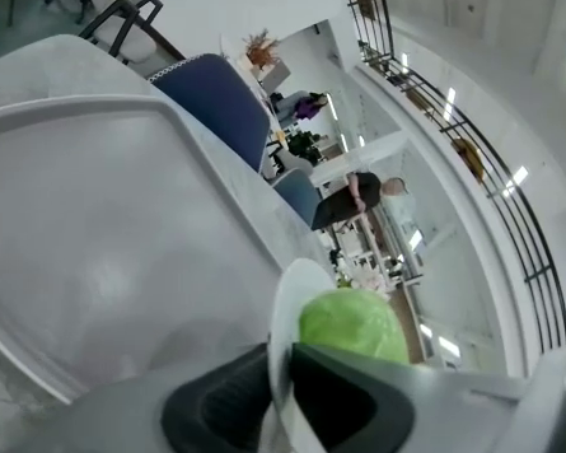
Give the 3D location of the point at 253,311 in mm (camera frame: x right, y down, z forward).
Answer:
(-38, 110, 231)

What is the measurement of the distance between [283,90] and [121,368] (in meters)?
5.962

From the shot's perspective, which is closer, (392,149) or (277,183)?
(277,183)

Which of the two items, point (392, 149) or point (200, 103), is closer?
point (200, 103)

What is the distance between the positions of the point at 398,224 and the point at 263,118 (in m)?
2.701

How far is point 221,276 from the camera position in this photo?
0.207 metres

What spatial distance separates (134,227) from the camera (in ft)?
0.435

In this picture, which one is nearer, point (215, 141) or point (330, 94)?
point (215, 141)

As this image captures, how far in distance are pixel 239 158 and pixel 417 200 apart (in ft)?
14.368

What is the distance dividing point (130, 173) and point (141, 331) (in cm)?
13.7

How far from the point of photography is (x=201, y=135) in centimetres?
32.1

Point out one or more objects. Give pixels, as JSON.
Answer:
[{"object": "vegetable", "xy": [355, 326]}]

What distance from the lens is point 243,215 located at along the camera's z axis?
0.923 ft

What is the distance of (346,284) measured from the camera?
455mm

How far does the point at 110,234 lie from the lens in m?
0.111

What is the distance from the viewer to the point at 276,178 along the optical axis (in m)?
0.695

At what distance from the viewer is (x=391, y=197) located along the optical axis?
259.5 cm

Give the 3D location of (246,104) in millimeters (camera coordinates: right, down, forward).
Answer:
(-92, -319, 458)
